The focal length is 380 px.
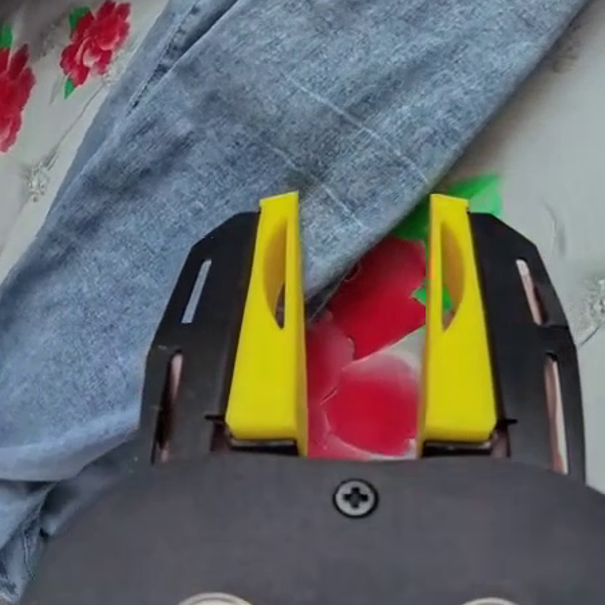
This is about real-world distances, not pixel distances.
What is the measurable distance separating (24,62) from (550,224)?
447mm

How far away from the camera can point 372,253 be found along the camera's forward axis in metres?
0.180

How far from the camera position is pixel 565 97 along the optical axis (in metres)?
0.140

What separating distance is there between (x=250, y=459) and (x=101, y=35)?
12.62 inches

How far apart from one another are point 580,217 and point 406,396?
124 millimetres

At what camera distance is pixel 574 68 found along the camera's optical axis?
0.136 metres

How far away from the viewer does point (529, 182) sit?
15.4 centimetres

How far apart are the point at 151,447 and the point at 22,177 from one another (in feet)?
1.053

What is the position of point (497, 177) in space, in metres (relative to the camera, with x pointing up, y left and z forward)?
(0.057, -0.094, 0.158)

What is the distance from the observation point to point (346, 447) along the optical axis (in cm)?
20.0

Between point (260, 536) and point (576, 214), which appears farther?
point (576, 214)

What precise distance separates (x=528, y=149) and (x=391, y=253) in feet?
0.284

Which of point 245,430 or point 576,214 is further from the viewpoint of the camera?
point 576,214

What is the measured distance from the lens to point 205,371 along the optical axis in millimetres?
77

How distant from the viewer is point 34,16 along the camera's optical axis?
0.251m

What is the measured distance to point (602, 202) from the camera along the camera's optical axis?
143 mm

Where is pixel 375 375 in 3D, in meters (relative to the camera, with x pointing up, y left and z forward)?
(-0.038, -0.036, 0.189)

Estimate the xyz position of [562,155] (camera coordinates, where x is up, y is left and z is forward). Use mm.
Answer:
(66, -128, 146)

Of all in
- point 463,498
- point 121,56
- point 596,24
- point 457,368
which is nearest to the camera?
point 463,498

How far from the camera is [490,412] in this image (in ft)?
0.210

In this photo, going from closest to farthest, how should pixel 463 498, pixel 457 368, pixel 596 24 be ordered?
pixel 463 498 < pixel 457 368 < pixel 596 24

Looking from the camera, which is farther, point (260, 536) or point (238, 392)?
point (238, 392)
